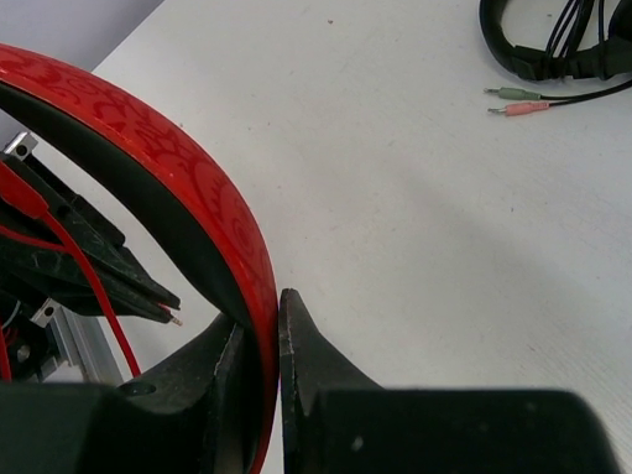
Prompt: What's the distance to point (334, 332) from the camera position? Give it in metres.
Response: approximately 0.408 m

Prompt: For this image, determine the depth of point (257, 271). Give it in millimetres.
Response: approximately 112 mm

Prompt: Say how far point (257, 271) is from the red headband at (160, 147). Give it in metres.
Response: approximately 0.035 m

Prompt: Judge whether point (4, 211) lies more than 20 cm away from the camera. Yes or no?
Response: yes

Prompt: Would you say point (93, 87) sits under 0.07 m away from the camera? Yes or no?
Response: no

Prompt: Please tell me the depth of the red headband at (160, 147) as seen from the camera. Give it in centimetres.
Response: approximately 10.1 cm

